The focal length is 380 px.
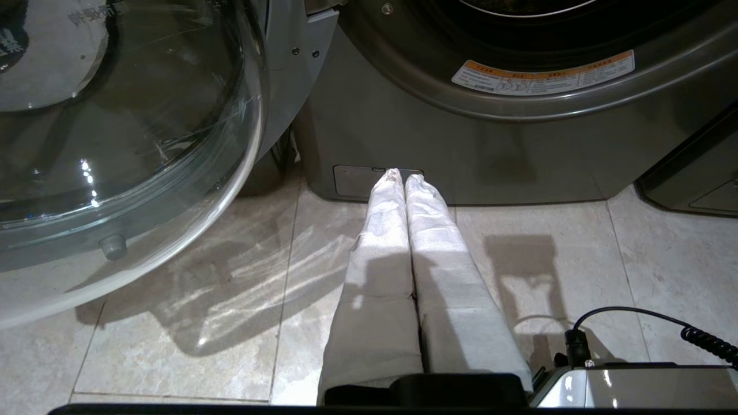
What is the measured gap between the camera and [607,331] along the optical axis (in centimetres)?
68.2

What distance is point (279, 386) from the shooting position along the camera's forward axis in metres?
0.63

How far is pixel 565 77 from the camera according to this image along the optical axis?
1.681 feet

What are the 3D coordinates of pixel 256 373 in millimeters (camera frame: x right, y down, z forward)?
(-191, 277, 642)

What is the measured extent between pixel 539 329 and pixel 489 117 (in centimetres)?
40.6

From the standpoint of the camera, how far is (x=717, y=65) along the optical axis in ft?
1.51

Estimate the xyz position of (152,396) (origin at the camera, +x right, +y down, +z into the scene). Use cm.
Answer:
(-36.2, 31.0, 62.4)

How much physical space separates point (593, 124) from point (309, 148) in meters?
0.44

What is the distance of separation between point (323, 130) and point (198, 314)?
1.353 ft

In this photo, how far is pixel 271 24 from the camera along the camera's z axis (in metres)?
0.31

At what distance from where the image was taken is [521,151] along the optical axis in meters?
0.61

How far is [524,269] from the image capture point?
2.407ft

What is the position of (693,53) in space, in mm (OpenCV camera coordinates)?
(411, -200, 467)

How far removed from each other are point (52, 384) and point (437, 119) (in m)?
0.77

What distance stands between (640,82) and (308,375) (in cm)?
67.1

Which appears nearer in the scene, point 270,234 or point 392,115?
point 392,115

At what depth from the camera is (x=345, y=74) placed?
472 mm

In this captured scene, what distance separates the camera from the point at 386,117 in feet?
1.78

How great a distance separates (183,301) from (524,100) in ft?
2.22

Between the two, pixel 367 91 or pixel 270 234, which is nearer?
pixel 367 91

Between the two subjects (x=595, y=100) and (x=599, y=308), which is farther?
(x=599, y=308)
